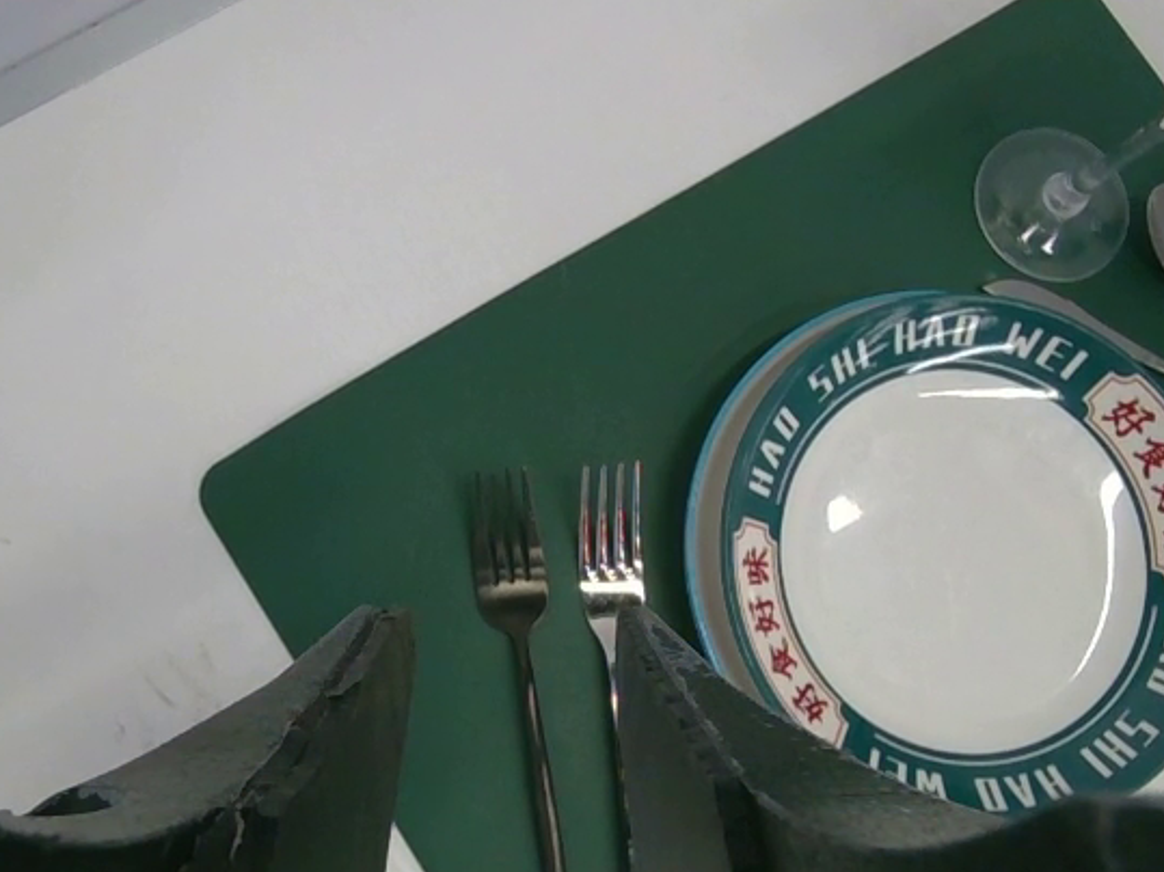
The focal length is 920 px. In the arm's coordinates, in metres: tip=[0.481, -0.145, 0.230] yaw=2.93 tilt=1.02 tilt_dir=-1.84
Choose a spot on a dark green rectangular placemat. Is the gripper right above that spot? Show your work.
Dark green rectangular placemat: at (584, 374)
Going straight down, the gripper lands at: (451, 686)
Gap right in the picture ≈ 0.051 m
Gap up in the picture ≈ 0.124 m
Picture right, in the arm's axes = (cos(yaw), sin(yaw)) = (cos(2.93), sin(2.93)) = (-0.978, 0.210)
Picture up, in the arm's axes = (-sin(yaw), cos(yaw)) = (-0.210, -0.978)
Move = gap right * picture right + gap up * picture up = 0.051 * (-0.978, 0.210) + 0.124 * (-0.210, -0.978) = (-0.076, -0.111) m
Target = tip + move = (0.481, -0.145) + (-0.076, -0.111) = (0.405, -0.256) m
Length of the move = sqrt((-0.076)^2 + (-0.111)^2) = 0.135 m
Lined up (within 0.02 m)? 0.135 >= 0.02, so no
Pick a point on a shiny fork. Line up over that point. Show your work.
Shiny fork: at (508, 547)
Going straight down, the gripper lands at: (451, 686)
Gap right in the picture ≈ 0.021 m
Gap up in the picture ≈ 0.054 m
Picture right, in the arm's axes = (cos(yaw), sin(yaw)) = (cos(2.93), sin(2.93)) = (-0.978, 0.210)
Picture up, in the arm's axes = (-sin(yaw), cos(yaw)) = (-0.210, -0.978)
Move = gap right * picture right + gap up * picture up = 0.021 * (-0.978, 0.210) + 0.054 * (-0.210, -0.978) = (-0.032, -0.048) m
Target = tip + move = (0.481, -0.145) + (-0.032, -0.048) = (0.449, -0.193) m
Length of the move = sqrt((-0.032)^2 + (-0.048)^2) = 0.058 m
Lined up before the move (within 0.02 m)? 0.058 >= 0.02, so no
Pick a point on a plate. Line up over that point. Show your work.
Plate: at (959, 551)
Going straight down, the gripper lands at: (451, 686)
Gap right in the picture ≈ 0.198 m
Gap up in the picture ≈ 0.054 m
Picture right, in the arm's axes = (cos(yaw), sin(yaw)) = (cos(2.93), sin(2.93)) = (-0.978, 0.210)
Picture up, in the arm's axes = (-sin(yaw), cos(yaw)) = (-0.210, -0.978)
Move = gap right * picture right + gap up * picture up = 0.198 * (-0.978, 0.210) + 0.054 * (-0.210, -0.978) = (-0.205, -0.011) m
Target = tip + move = (0.481, -0.145) + (-0.205, -0.011) = (0.276, -0.156) m
Length of the move = sqrt((-0.205)^2 + (-0.011)^2) = 0.205 m
Lined up before the move (within 0.02 m)? 0.205 >= 0.02, so no
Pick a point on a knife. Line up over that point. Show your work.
Knife: at (1011, 288)
Going straight down, the gripper lands at: (451, 686)
Gap right in the picture ≈ 0.234 m
Gap up in the picture ≈ 0.168 m
Picture right, in the arm's axes = (cos(yaw), sin(yaw)) = (cos(2.93), sin(2.93)) = (-0.978, 0.210)
Picture up, in the arm's axes = (-sin(yaw), cos(yaw)) = (-0.210, -0.978)
Move = gap right * picture right + gap up * picture up = 0.234 * (-0.978, 0.210) + 0.168 * (-0.210, -0.978) = (-0.264, -0.115) m
Target = tip + move = (0.481, -0.145) + (-0.264, -0.115) = (0.217, -0.260) m
Length of the move = sqrt((-0.264)^2 + (-0.115)^2) = 0.288 m
Lined up before the move (within 0.02 m)? 0.288 >= 0.02, so no
